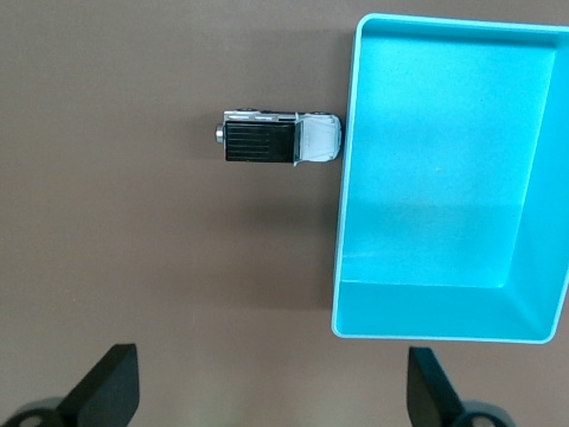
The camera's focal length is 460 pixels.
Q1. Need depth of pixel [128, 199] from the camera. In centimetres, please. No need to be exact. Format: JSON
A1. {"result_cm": 54}

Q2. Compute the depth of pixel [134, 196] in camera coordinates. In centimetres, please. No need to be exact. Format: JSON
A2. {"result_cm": 54}

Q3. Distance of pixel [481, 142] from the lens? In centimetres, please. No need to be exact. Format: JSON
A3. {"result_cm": 51}

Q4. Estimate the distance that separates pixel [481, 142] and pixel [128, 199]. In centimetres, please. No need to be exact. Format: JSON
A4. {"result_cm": 41}

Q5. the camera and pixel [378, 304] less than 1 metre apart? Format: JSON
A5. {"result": true}

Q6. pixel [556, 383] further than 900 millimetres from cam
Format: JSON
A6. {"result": false}

